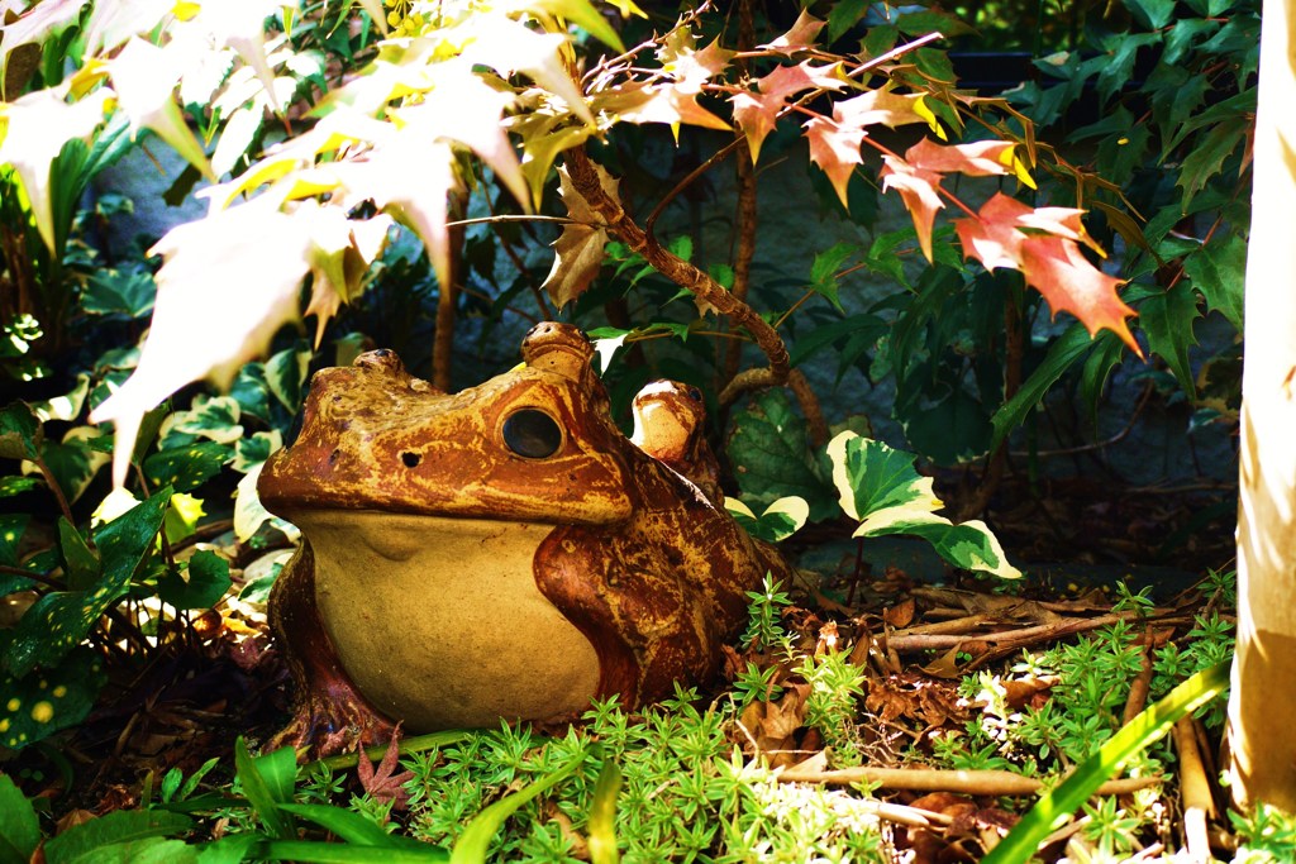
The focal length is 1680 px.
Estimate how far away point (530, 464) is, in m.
0.87
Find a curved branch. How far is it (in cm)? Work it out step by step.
Position in the image: (685, 278)
Edges: (565, 157), (784, 382)
Size in the image = √((784 - 565)² + (382 - 157)²) = 314 px
Physical size ≈ 17.7 cm
Depth = focal length · physical size / size in the image = 1680 · 17.7 / 314 = 94.7 cm
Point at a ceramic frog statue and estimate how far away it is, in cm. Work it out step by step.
Position in the image: (495, 552)
Edges: (285, 568), (767, 548)
Size in the image = √((767 - 285)² + (568 - 548)²) = 482 px
Physical size ≈ 25.8 cm
Depth = focal length · physical size / size in the image = 1680 · 25.8 / 482 = 89.9 cm
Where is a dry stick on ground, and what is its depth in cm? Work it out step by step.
Position in the image: (951, 781)
Edges: (776, 776), (1157, 784)
Size in the image = √((1157 - 776)² + (784 - 776)²) = 381 px
Physical size ≈ 18.8 cm
Depth = focal length · physical size / size in the image = 1680 · 18.8 / 381 = 82.9 cm
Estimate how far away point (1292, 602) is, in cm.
74.5
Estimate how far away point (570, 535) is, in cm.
90.2
